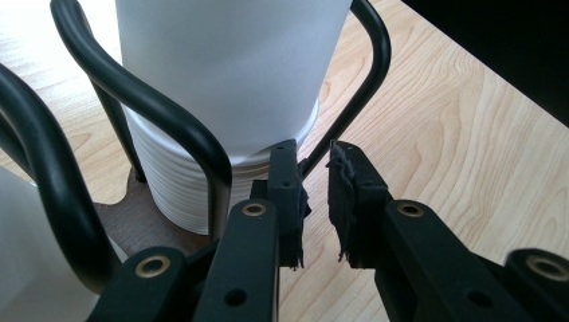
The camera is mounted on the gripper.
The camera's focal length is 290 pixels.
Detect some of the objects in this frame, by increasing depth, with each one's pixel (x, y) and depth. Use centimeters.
- black metal cup holder: [30, 134]; 5.2 cm
- white cup: [252, 73]; 7.7 cm

